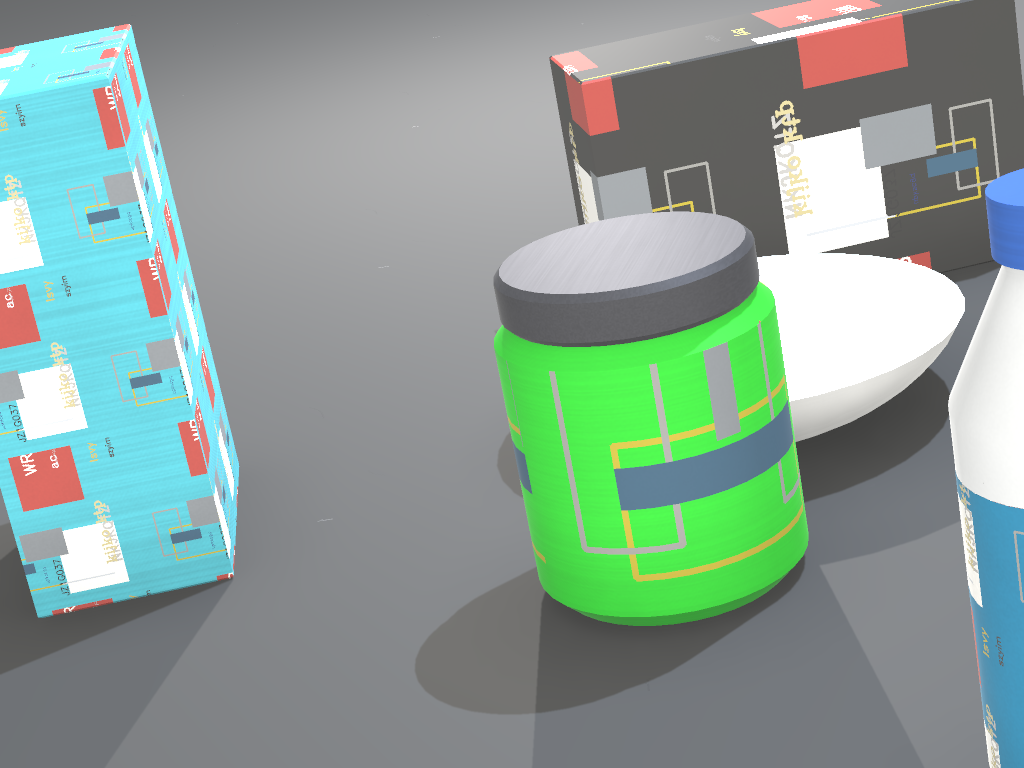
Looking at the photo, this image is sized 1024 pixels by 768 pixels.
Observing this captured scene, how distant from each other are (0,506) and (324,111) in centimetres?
61.3

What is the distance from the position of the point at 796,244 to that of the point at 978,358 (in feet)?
1.262

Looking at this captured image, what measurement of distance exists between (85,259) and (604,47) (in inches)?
10.76

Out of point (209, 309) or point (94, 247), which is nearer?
point (94, 247)

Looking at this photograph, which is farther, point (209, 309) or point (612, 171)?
point (209, 309)

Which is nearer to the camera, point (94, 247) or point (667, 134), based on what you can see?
point (94, 247)

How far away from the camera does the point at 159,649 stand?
60.9 cm

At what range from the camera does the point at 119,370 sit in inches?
24.46

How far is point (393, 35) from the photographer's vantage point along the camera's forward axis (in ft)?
5.035

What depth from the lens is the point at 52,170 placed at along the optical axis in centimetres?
59.9

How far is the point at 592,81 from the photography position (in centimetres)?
75.2

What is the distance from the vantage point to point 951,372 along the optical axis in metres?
0.701

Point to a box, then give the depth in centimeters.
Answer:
(102, 340), 61.8 centimeters

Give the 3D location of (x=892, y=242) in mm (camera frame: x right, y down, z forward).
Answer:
(148, -55, 791)

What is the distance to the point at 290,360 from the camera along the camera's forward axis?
2.773 ft

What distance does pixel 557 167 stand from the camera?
1067 millimetres

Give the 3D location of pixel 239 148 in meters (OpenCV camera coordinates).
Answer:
(-0.168, -0.145, 1.255)

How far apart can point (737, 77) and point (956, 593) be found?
272 millimetres
